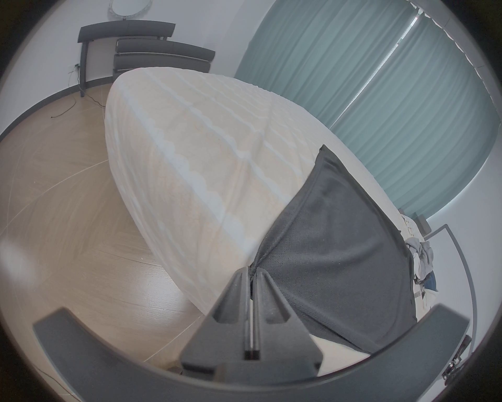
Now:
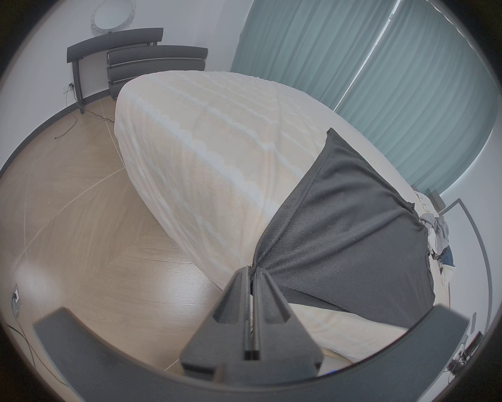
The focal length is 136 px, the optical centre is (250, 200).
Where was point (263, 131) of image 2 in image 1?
[243, 138]
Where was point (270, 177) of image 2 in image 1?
[237, 188]
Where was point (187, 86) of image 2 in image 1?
[178, 84]
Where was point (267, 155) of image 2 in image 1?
[240, 164]
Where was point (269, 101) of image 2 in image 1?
[261, 110]
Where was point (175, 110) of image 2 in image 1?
[157, 107]
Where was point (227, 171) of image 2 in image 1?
[189, 177]
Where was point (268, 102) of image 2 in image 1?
[259, 110]
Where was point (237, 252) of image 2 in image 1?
[194, 266]
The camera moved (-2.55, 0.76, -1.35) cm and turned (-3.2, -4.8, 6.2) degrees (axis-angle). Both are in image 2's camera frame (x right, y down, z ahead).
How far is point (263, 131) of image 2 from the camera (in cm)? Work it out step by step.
Same point in image 1: (243, 138)
Lens distortion: too large to triangulate
Depth by eye ≈ 20.0 cm
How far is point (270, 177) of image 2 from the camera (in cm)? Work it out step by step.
Same point in image 1: (237, 188)
Lens distortion: small
Corrected for the turn = (237, 188) rotated by (3.2, 4.8, -6.2) degrees = (247, 181)
Shift in x = 247 - 270 = -23 px
Pixels from centre = 247 - 250 = -3 px
Depth = (focal length × move right - pixels from centre × move ahead) / shift = (136 × (-2.55) - (-3) × (-1.35)) / (-23) = (-346.8 - 4.05) / (-23) = -350.85 / (-23) = 15.3 cm
